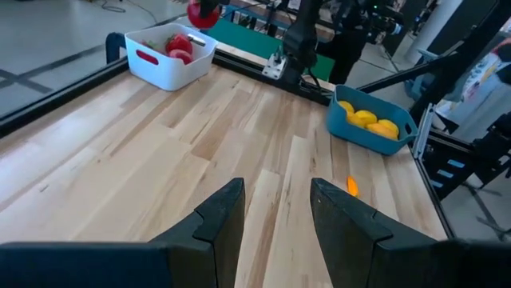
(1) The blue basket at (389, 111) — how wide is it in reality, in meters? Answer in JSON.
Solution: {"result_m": 0.203}
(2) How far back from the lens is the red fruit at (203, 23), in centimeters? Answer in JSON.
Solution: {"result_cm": 52.7}
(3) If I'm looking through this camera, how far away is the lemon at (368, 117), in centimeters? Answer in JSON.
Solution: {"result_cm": 63.2}
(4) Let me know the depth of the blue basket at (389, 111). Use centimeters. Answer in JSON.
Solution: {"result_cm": 68.2}
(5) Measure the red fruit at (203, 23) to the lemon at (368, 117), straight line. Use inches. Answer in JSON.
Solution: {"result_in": 17.2}
